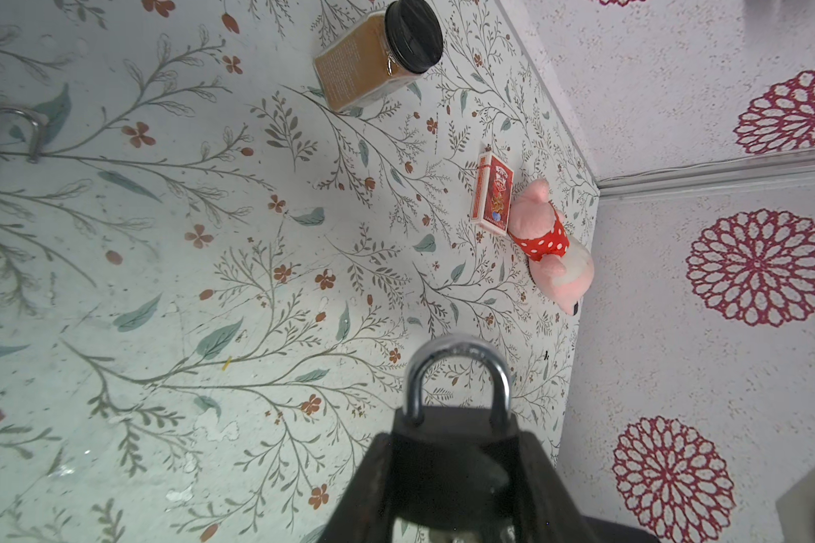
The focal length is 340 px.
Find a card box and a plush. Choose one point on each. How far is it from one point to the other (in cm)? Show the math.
Card box: at (492, 192), depth ≈ 43.8 cm
Plush: at (544, 242), depth ≈ 46.1 cm
Difference across the image ≈ 9.4 cm
Depth difference = 46.1 - 43.8 = 2.3 cm
Distance = sqrt(difference across the image^2 + depth difference^2) = sqrt(9.4^2 + 2.3^2) = 9.7 cm
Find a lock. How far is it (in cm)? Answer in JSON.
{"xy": [454, 347], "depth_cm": 8.1}
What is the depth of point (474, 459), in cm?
8.0
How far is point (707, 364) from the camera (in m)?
0.59
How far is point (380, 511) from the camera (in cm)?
7.2
